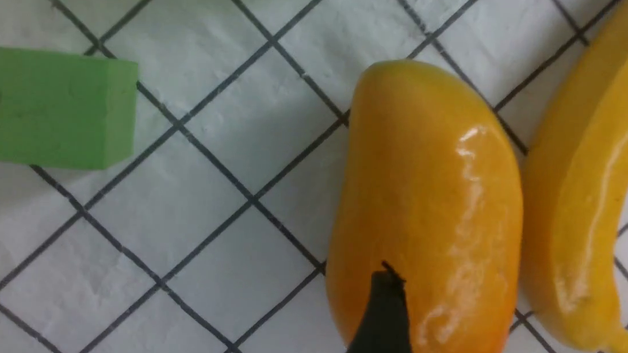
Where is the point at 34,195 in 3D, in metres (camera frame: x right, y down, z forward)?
(-0.102, 0.007, 0.195)

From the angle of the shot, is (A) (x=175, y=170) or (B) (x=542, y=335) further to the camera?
(B) (x=542, y=335)

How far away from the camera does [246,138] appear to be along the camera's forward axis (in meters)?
0.20

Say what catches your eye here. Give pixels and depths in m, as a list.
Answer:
- mango (427, 196): 0.156 m

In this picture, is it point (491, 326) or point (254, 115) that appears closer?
point (491, 326)

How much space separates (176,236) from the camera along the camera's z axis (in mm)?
203

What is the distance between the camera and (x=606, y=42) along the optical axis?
0.20 meters

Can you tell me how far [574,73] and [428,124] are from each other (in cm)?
8.7

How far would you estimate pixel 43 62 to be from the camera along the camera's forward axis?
6.22 inches

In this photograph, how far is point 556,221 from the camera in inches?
7.32

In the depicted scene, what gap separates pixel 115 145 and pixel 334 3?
0.10 m

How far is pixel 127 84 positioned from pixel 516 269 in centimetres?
14.5

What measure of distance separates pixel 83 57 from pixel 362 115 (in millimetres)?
87

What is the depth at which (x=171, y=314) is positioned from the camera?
207mm

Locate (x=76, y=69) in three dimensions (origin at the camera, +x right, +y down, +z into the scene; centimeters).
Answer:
(-7.1, -3.2, 16.0)

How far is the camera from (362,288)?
163mm

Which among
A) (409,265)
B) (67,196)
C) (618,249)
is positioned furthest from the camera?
(618,249)

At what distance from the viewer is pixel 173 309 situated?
0.679 ft
